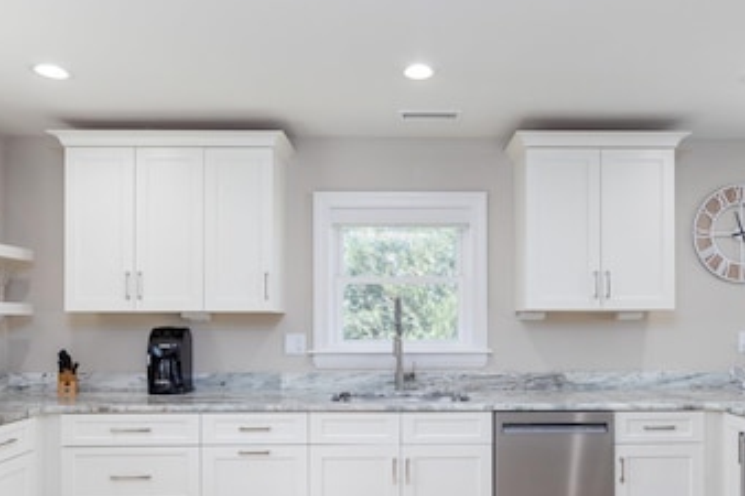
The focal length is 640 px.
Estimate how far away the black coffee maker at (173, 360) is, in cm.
330.3
